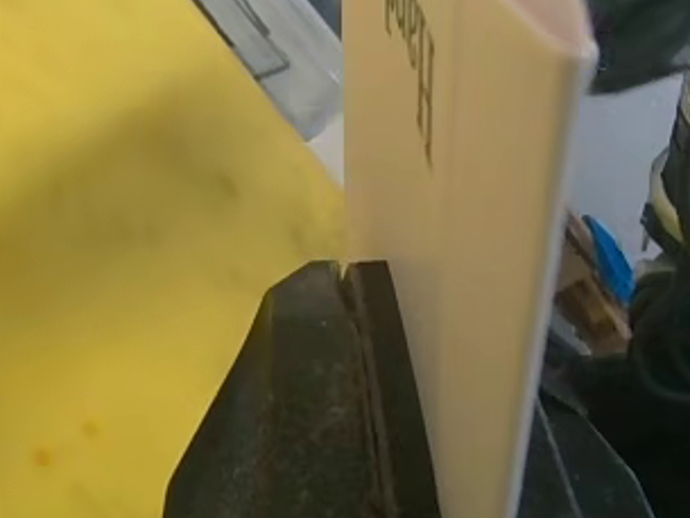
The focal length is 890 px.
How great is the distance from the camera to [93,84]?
1.058ft

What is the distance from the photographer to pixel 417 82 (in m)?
0.067

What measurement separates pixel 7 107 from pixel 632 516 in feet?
0.833

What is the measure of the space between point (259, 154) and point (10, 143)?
0.151 m

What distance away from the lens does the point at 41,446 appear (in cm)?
21.6

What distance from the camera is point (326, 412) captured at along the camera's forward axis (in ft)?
0.214

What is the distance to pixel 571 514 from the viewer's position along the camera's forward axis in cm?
6.4

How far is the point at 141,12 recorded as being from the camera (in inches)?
15.35

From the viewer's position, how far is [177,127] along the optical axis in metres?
0.356

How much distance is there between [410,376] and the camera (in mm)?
68

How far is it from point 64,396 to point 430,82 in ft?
0.625

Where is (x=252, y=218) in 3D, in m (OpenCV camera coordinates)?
(-0.039, -0.017, 0.362)

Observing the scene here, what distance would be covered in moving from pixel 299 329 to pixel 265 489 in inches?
0.60

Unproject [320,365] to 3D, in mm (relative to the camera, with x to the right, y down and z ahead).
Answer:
(-2, 8, 69)

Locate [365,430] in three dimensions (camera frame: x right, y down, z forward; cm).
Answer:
(0.1, 1.2, 6.4)

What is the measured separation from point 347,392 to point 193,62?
359mm

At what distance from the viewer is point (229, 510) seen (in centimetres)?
6.0
